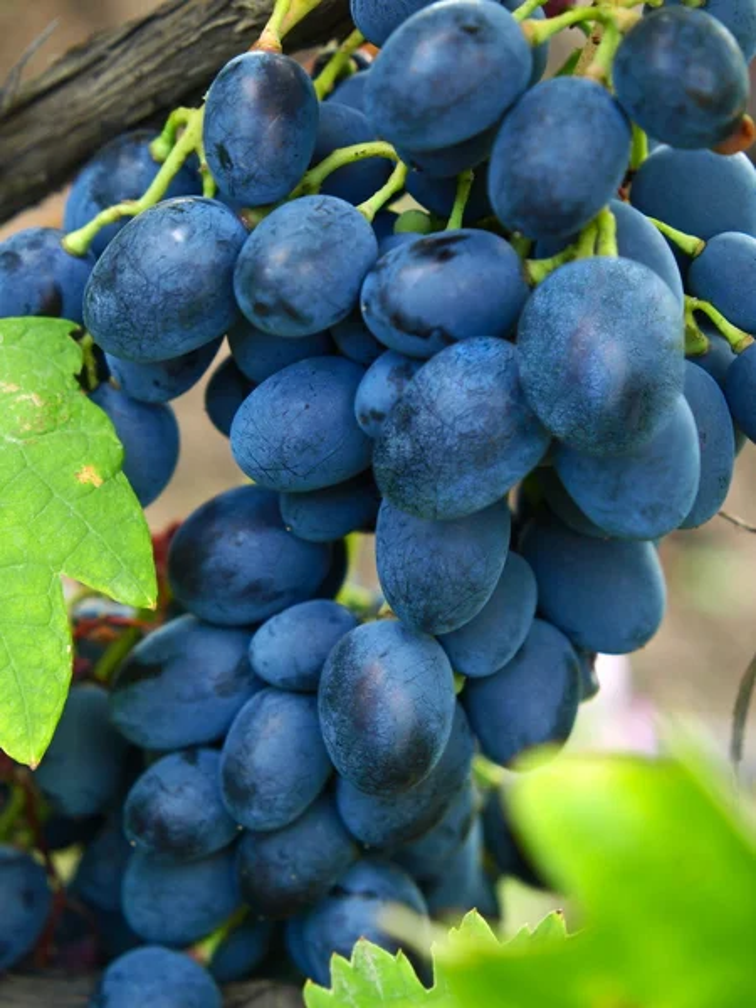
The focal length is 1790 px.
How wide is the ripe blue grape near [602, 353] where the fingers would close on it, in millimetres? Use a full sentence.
The ripe blue grape near [602, 353] is approximately 20 millimeters in width.

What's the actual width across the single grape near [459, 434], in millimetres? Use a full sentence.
The real width of the single grape near [459, 434] is roughly 19 millimeters.

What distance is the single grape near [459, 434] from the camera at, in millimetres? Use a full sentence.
Looking through the camera, the single grape near [459, 434] is about 232 millimeters away.

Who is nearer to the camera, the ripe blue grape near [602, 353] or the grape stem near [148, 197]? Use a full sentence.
When the ripe blue grape near [602, 353] and the grape stem near [148, 197] are compared by distance to the camera, the closer is the ripe blue grape.

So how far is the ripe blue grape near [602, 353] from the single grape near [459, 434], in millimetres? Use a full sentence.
The distance from the ripe blue grape near [602, 353] to the single grape near [459, 434] is 22 millimeters.

